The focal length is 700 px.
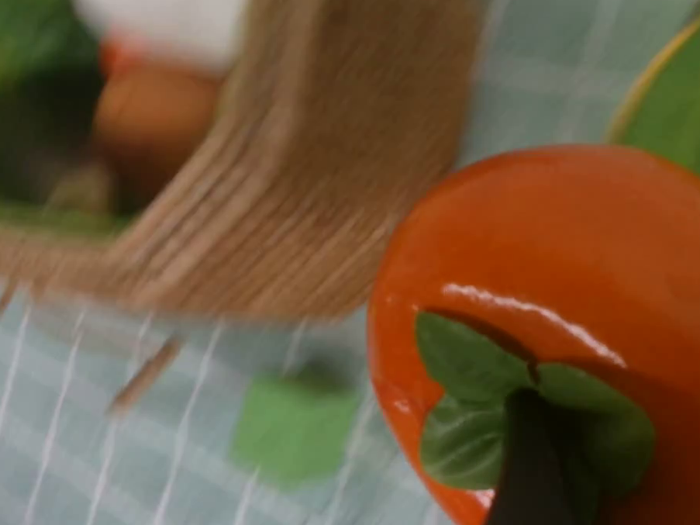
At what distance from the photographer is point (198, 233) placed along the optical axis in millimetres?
213

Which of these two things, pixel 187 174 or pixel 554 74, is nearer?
pixel 187 174

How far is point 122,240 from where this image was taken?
22.0cm

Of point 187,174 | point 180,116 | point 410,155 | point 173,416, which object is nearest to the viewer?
point 187,174

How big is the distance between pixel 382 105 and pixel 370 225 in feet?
0.14

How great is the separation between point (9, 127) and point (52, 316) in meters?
0.12

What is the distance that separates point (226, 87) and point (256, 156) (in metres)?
0.02

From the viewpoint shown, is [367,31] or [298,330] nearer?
[367,31]

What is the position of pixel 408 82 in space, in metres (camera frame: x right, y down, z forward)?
(0.021, -0.065, 0.256)

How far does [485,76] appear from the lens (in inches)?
11.76

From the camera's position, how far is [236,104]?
20.1 cm

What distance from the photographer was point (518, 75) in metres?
0.29

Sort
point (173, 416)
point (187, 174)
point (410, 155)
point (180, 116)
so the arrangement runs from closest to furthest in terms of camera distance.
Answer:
point (187, 174), point (410, 155), point (180, 116), point (173, 416)

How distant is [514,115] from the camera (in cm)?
29.0

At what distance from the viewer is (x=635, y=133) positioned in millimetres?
224

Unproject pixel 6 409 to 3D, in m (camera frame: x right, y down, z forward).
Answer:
(-0.207, 0.090, 0.447)

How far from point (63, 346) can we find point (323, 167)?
10.58 inches

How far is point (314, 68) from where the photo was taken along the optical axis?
209 millimetres

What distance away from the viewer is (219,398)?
1.170 feet

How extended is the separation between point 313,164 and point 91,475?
0.27 metres

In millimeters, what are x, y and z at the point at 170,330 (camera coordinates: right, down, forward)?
(-94, 36, 381)

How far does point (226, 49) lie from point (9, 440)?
28.6 centimetres

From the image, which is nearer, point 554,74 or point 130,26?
point 554,74
